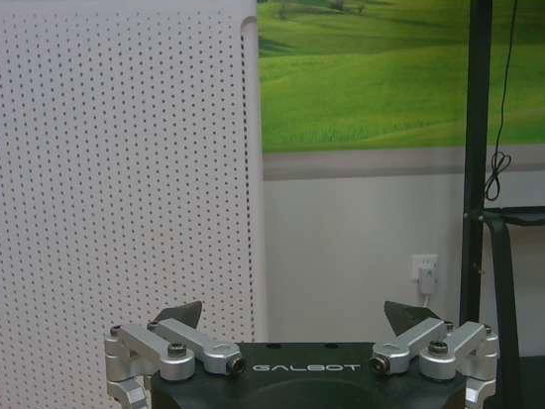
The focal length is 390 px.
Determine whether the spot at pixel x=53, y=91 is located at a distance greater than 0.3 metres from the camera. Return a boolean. true
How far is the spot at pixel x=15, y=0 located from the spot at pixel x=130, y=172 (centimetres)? 33.5 centimetres
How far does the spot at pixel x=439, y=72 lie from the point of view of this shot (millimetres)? 1203 millimetres
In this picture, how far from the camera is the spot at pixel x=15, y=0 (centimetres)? 65.6 centimetres
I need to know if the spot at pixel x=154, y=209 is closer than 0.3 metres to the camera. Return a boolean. false
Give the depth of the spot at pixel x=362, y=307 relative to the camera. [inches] 50.0 inches
